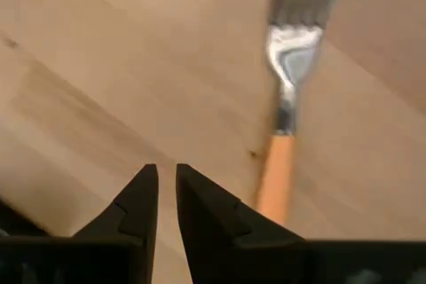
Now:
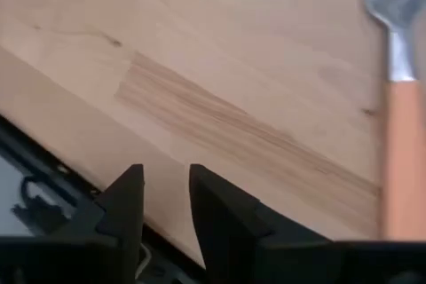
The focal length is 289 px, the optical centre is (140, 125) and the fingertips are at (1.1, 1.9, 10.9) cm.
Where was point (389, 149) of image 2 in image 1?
[264, 188]
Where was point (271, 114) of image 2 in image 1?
[167, 143]
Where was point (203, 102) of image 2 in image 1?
[102, 122]
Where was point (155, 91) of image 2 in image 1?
[54, 104]
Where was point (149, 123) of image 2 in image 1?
[46, 135]
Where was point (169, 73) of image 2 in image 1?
[69, 87]
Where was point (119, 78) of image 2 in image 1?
[15, 84]
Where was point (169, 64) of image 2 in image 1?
[70, 77]
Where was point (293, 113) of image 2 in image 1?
[188, 145]
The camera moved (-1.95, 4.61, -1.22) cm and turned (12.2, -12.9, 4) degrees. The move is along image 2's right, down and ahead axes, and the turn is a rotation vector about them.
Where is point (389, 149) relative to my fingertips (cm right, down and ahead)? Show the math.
Match in image 1: (264, 188)
Lens distortion: small
Corrected for the turn = (264, 188) rotated by (-12.2, 12.9, -4) degrees = (373, 258)
Parallax in y = 258 - 149 = 109 px
Pixels from centre = 258 - 125 = 133 px
Depth = (focal length * move down - pixels from centre * move ahead) / parallax = (289 * 4.61 - 133 * (-1.22)) / 109 = (1332.29 - (-162.26)) / 109 = 1494.55 / 109 = 13.7 cm
Right of the camera = (x - centre x) * depth / focal length = (389 - 140) * 13.7 / 289 = 11.8 cm
Down from the camera = (y - centre y) * depth / focal length = (149 - 125) * 13.7 / 289 = 1.1 cm
From the fingertips = (right, down, depth) - fingertips = (11.8, 1.1, 13.7) - (1.1, 1.9, 10.9) = (10.7, -0.8, 2.8) cm
Would the fingertips close on that exact spot? no
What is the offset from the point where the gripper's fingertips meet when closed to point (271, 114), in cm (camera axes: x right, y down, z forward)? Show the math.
Match in image 1: (167, 143)
Lens distortion: small
Corrected for the turn = (167, 143) rotated by (-12.2, 12.9, -4) degrees = (241, 205)
Parallax in y = 205 - 114 = 91 px
Pixels from centre = 205 - 125 = 80 px
Depth = (focal length * move down - pixels from centre * move ahead) / parallax = (289 * 4.61 - 80 * (-1.22)) / 91 = (1332.29 - (-97.6)) / 91 = 1429.89 / 91 = 15.7 cm
Right of the camera = (x - centre x) * depth / focal length = (271 - 140) * 15.7 / 289 = 7.1 cm
Down from the camera = (y - centre y) * depth / focal length = (114 - 125) * 15.7 / 289 = -0.6 cm
From the fingertips = (right, down, depth) - fingertips = (7.1, -0.6, 15.7) - (1.1, 1.9, 10.9) = (6.0, -2.5, 4.8) cm
Would the fingertips close on that exact spot? no
